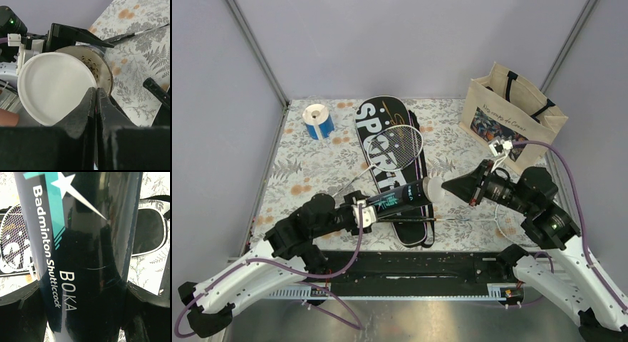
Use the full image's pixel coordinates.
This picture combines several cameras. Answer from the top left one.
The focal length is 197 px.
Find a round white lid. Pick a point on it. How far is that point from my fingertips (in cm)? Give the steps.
Where the fingertips would meet: pixel (95, 92), depth ≈ 14.9 cm
Round white lid: pixel (55, 90), depth ≈ 16.3 cm
Forward = object depth - fingertip depth = 16.3 - 14.9 = 1.4 cm
Right of the fingertips ≈ -3.3 cm
Down from the fingertips ≈ 0.0 cm
Total distance = sqrt(forward^2 + right^2 + down^2) = sqrt(1.4^2 + (-3.3)^2 + 0.0^2) = 3.6 cm
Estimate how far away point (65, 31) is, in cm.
34.0
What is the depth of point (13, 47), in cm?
39.8
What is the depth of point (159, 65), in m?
0.524
